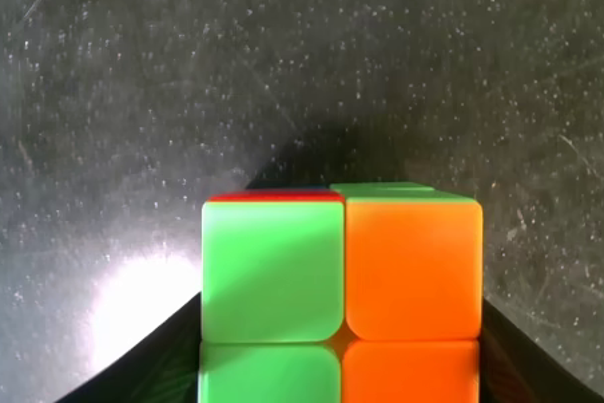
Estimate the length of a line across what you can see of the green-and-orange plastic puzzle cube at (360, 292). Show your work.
True size ≈ 4.9 cm
Endpoints: (202, 292), (481, 292)
Size in the image = 481 − 202 = 279 px
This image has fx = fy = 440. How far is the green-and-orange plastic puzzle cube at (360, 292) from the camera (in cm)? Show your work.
Depth = focal length × true size / size in the image = 440 × 4.9 / 279 = 7.7 cm
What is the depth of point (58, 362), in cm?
12.3
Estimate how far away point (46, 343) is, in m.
0.123
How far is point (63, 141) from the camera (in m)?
0.123
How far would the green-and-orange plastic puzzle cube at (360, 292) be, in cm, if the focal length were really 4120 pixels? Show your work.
Depth = focal length × true size / size in the image = 4120 × 4.9 / 279 = 72.4 cm
